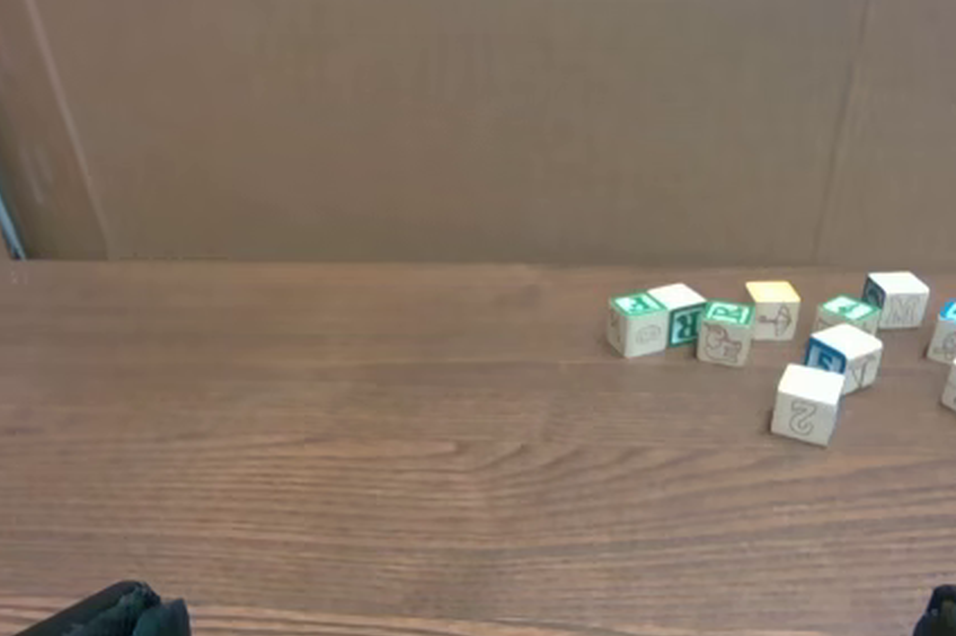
Does the white cube at (808, 389) come in wider than 0.01 meters? Answer yes or no.
Yes.
Using the wrist camera's axes, express the position of the green-faced cube at (724, 343) relative to the white cube at (808, 389) as left/right, up/down and forward/back distances. Measure in meters. Positive means right and up and forward.
-0.023, 0.026, 0.077
